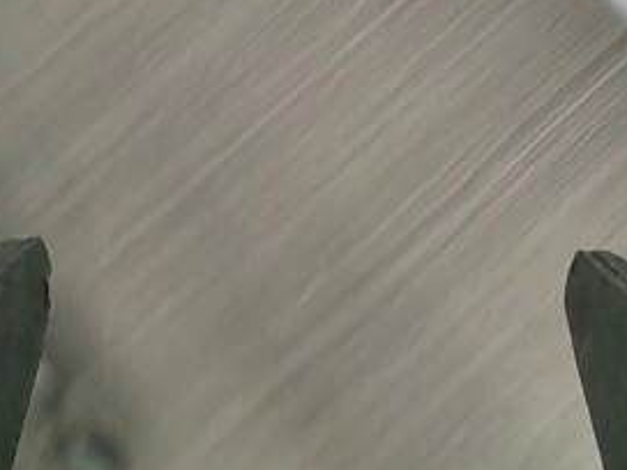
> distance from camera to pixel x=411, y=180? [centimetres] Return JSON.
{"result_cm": 38.6}
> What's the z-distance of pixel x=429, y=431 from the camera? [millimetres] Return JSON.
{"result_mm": 364}
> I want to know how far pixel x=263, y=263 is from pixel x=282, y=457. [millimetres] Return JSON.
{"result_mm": 79}
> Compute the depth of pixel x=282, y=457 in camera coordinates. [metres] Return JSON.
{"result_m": 0.370}
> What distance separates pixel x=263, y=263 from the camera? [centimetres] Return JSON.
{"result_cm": 38.7}
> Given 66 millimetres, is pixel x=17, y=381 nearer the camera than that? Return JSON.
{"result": false}
